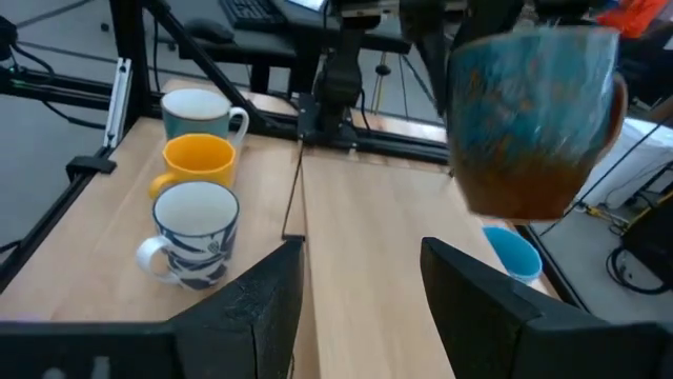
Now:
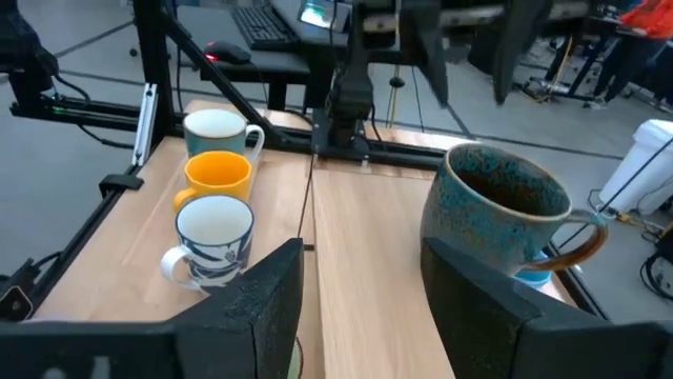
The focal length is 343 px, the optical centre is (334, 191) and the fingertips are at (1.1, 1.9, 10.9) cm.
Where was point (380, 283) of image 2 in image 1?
[375, 279]
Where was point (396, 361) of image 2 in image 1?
[394, 361]
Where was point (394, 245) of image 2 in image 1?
[388, 239]
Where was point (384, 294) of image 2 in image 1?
[379, 290]
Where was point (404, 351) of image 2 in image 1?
[402, 350]
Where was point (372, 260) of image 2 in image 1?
[366, 254]
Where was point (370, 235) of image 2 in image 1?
[363, 227]
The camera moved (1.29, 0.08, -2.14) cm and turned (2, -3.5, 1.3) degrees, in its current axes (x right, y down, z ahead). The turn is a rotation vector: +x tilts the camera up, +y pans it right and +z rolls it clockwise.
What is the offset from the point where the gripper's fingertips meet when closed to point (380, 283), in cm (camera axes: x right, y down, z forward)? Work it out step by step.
Match in image 1: (375, 279)
Lens distortion: small
Without the rotation = (375, 279) rotated by (-2, 3.5, -1.3) degrees = (399, 292)
Parallax in x = 399 - 380 = 19 px
Pixels from centre = 399 - 334 = 65 px
Depth = (focal length * move right - pixels from centre * move ahead) / parallax = (343 * 1.29 - 65 * (-2.14)) / 19 = (442.47 - (-139.1)) / 19 = 581.57 / 19 = 30.6 cm
Right of the camera = (x - centre x) * depth / focal length = (380 - 334) * 30.6 / 343 = 4.1 cm
Down from the camera = (y - centre y) * depth / focal length = (283 - 191) * 30.6 / 343 = 8.2 cm
From the fingertips = (right, down, depth) - fingertips = (4.1, 8.2, 30.6) - (1.1, 1.9, 10.9) = (3.0, 6.3, 19.7) cm
Between the fingers? no
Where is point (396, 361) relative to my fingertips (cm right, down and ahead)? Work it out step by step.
Match in image 1: (394, 361)
Lens distortion: small
Without the rotation = (394, 361) rotated by (-2, 3.5, -1.3) degrees = (421, 377)
Parallax in x = 421 - 396 = 25 px
Pixels from centre = 421 - 334 = 87 px
Depth = (focal length * move right - pixels from centre * move ahead) / parallax = (343 * 1.29 - 87 * (-2.14)) / 25 = (442.47 - (-186.18)) / 25 = 628.65 / 25 = 25.1 cm
Right of the camera = (x - centre x) * depth / focal length = (396 - 334) * 25.1 / 343 = 4.5 cm
Down from the camera = (y - centre y) * depth / focal length = (361 - 191) * 25.1 / 343 = 12.4 cm
From the fingertips = (right, down, depth) - fingertips = (4.5, 12.4, 25.1) - (1.1, 1.9, 10.9) = (3.4, 10.5, 14.2) cm
Between the fingers? no
